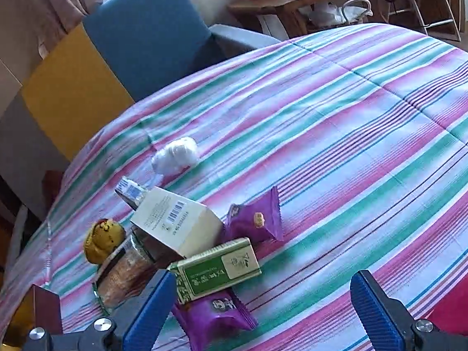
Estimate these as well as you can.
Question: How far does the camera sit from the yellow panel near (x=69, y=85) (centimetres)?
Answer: Somewhere near 67.5 centimetres.

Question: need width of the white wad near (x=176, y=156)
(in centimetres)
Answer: The white wad near (x=176, y=156): about 4.6 centimetres.

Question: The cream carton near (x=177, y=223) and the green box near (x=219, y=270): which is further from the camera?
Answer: The cream carton is further.

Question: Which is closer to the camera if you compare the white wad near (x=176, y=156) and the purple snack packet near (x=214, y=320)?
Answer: The purple snack packet, it seems.

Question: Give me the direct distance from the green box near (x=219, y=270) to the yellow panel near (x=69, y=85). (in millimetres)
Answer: It's about 969 millimetres.

